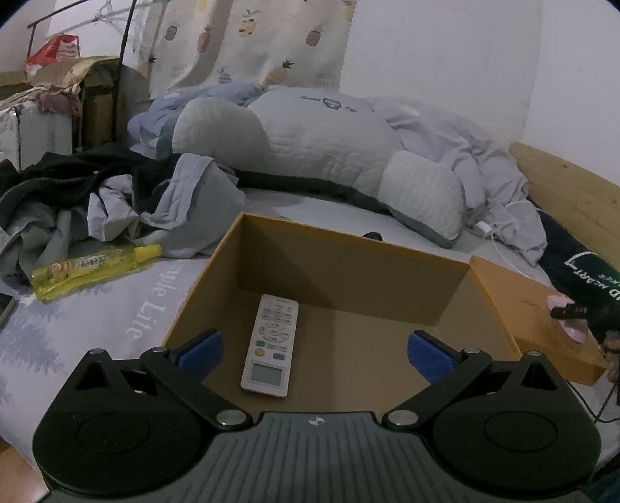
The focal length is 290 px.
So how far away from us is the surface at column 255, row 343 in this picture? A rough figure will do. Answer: 0.29 metres.
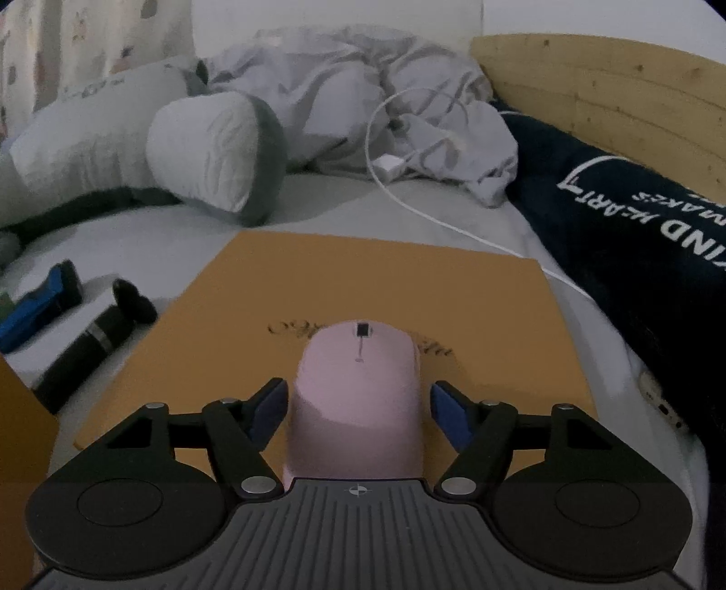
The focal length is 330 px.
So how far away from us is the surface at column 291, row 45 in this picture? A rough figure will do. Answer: 0.65 metres.
